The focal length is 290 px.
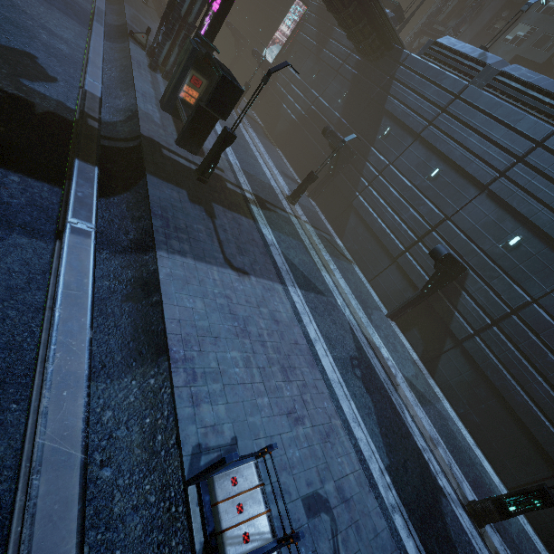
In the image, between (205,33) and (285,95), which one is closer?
(205,33)

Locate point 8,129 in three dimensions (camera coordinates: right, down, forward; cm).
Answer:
(-821, -450, 890)

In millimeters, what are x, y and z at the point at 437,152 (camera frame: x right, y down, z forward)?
(10071, -7799, 18102)

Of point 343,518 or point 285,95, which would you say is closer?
point 343,518

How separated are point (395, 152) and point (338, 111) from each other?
7.95m

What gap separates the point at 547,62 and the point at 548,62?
14cm

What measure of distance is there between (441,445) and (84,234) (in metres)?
14.3

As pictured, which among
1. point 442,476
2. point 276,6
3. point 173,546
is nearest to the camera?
point 173,546

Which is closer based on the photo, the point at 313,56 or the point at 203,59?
the point at 203,59

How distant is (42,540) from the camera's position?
3727 mm

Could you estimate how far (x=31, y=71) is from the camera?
1170cm

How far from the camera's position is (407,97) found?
20.2 metres

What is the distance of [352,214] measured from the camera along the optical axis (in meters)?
21.7

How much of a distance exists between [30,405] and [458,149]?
21.5m

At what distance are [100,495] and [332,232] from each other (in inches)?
785

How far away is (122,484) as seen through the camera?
4.97m

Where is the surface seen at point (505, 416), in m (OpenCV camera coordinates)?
(10.50, 6.42, 13.27)

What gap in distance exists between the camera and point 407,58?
68.5ft

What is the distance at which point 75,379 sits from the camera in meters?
5.11

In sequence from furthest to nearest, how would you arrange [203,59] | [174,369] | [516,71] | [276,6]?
1. [276,6]
2. [516,71]
3. [203,59]
4. [174,369]

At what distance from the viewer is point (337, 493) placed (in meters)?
6.71

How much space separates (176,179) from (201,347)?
7462 mm

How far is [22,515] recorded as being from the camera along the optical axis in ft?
13.4
